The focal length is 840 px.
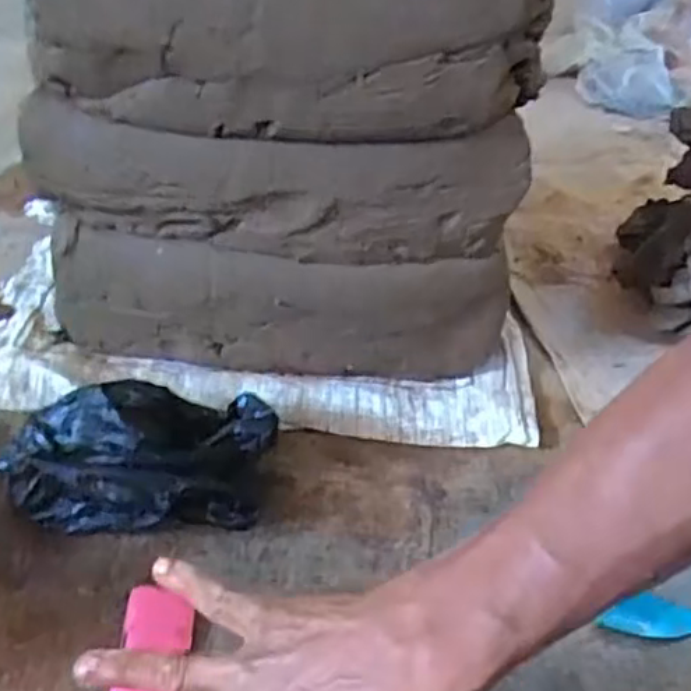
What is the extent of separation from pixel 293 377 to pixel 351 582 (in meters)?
0.218

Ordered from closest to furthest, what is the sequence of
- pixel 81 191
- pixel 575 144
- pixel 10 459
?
1. pixel 10 459
2. pixel 81 191
3. pixel 575 144

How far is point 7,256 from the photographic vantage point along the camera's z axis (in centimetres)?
96.3

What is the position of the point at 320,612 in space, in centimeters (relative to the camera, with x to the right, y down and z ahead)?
(-1.2, 12.0, 38.8)

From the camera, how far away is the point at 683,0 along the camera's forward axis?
4.928ft

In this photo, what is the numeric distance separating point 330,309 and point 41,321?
31.1cm

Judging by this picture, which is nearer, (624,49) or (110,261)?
(110,261)

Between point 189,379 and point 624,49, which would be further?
point 624,49

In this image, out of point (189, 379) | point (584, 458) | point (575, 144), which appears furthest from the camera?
point (575, 144)

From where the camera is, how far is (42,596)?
0.579 m

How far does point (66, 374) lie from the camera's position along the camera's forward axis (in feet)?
2.412

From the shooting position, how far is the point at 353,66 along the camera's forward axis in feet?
1.925

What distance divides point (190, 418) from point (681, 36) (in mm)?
1265

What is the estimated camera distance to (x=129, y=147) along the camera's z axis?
25.73 inches

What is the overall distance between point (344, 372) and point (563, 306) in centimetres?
29.5

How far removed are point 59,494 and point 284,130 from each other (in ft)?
1.026

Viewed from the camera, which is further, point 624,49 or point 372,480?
point 624,49

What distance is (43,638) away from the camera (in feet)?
1.815

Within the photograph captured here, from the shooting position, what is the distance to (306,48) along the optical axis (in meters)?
0.575

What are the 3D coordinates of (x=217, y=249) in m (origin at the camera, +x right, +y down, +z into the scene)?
(-0.109, -0.081, 0.703)

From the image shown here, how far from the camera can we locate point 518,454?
2.361 ft

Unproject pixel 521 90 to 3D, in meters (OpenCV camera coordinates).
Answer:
(0.135, -0.195, 0.634)

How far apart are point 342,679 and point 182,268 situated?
0.432 metres
